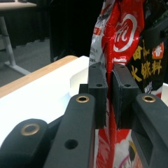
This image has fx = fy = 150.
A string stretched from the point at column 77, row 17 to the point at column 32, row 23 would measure 1.28m.
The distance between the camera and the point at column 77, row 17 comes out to 1.37m.
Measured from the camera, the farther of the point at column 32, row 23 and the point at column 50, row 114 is the point at column 32, row 23.
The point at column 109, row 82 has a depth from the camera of 0.10m.
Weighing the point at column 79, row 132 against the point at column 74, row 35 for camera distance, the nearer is the point at column 79, row 132.
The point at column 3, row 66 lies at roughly 1.91m from the camera.
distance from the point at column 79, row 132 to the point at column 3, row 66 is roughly 2.10m
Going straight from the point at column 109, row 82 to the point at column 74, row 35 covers 1.45m.
